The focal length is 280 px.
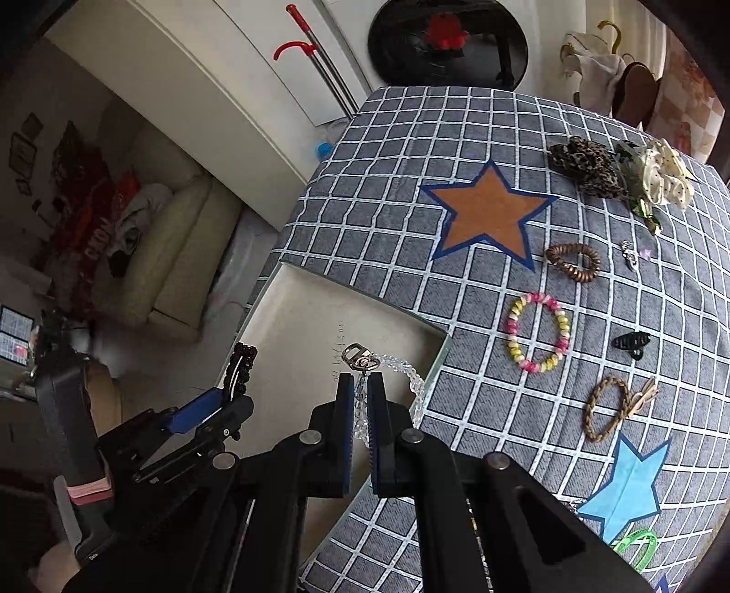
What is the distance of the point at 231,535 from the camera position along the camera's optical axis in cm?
4.3

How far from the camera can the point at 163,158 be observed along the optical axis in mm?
789

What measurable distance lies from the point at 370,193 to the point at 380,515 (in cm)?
36.5

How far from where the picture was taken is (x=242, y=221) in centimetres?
129.9

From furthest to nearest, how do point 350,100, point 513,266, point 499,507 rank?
point 350,100 > point 513,266 > point 499,507

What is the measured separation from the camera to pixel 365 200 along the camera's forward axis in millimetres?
335

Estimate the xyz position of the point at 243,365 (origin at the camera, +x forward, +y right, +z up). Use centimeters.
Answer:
(20.7, -9.1, -4.3)

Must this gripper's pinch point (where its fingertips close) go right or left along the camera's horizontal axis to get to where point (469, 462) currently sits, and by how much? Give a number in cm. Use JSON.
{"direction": "right", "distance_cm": 2.9}

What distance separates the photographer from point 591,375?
7.19 inches

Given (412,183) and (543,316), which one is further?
(412,183)

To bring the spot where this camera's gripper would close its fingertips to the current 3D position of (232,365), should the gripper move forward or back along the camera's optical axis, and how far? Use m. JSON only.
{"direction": "forward", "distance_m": 0.085}

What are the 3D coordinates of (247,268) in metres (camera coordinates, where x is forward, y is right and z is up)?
(1.206, -0.501, 0.194)

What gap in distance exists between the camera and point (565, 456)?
17.1cm

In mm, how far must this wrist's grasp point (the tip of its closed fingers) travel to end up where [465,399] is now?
142

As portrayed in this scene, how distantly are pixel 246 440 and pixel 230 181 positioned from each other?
83.7 cm

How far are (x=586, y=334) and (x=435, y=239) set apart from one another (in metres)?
0.185

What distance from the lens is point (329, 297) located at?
1.015 ft

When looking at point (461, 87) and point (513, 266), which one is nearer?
point (513, 266)

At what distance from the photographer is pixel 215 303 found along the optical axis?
1222 millimetres

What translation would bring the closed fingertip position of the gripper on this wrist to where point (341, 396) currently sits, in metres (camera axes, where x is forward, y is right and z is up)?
(-0.032, -0.007, 0.006)

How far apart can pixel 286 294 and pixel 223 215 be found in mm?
962

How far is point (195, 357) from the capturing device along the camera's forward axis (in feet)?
3.890

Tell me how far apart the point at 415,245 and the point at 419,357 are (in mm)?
120

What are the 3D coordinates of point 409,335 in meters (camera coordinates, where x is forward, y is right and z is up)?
(0.262, 0.049, -0.022)

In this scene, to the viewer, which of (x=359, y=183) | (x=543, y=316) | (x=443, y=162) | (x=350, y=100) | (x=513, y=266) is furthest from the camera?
(x=350, y=100)

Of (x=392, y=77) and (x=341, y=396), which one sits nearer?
(x=341, y=396)

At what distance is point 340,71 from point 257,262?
34.09 inches
